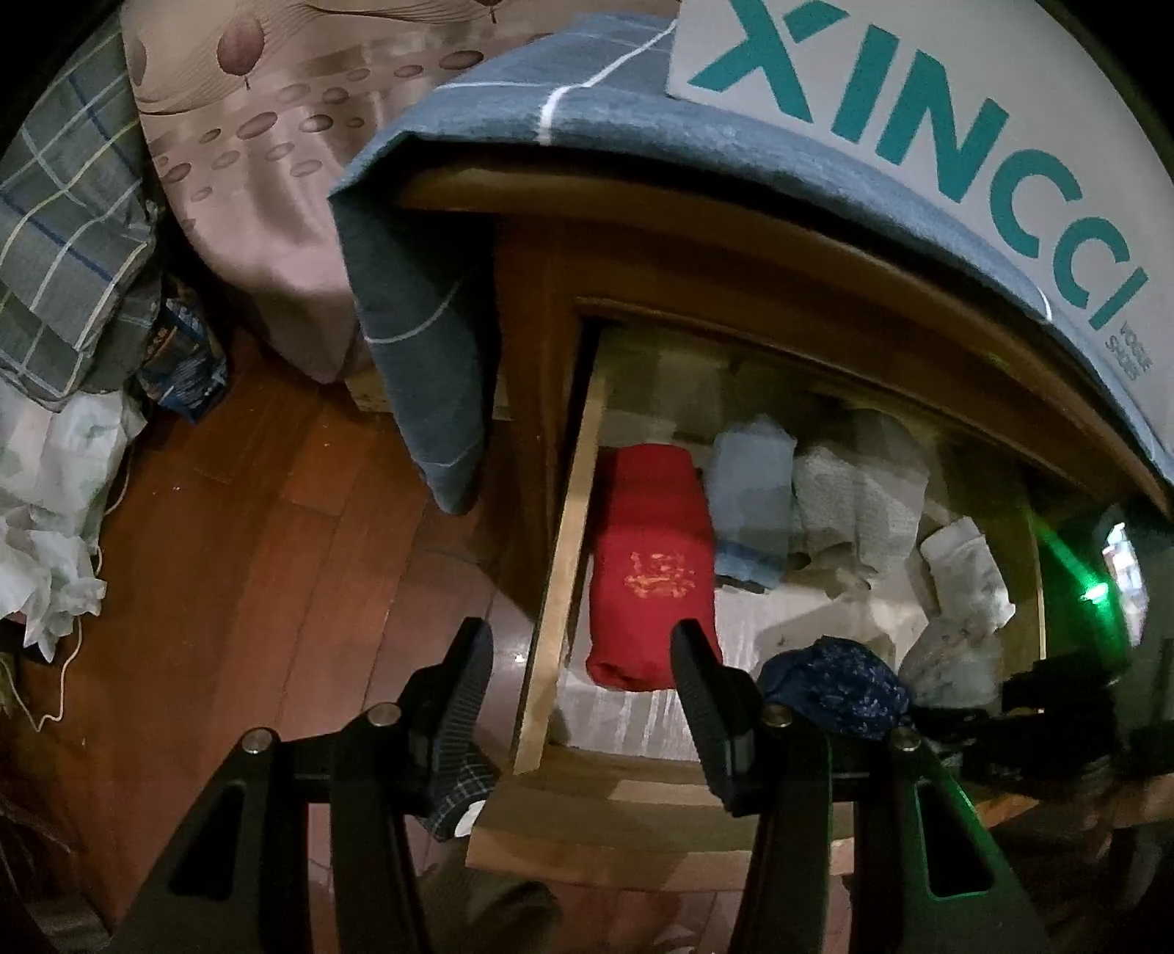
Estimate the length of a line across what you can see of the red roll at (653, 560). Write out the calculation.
Physical span ≈ 13.0 cm
Edges: (653, 444), (653, 690)
Span in the image = 690 - 444 = 246 px
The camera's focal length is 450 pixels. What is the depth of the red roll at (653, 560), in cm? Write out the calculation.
Distance from the camera = focal length * physical span / span in the image = 450 * 13.0 / 246 = 23.8 cm
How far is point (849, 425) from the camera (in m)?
0.268
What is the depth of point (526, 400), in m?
0.228
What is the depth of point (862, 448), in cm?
25.7
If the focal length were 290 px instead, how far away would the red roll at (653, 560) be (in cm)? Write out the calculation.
Distance from the camera = focal length * physical span / span in the image = 290 * 13.0 / 246 = 15.3 cm
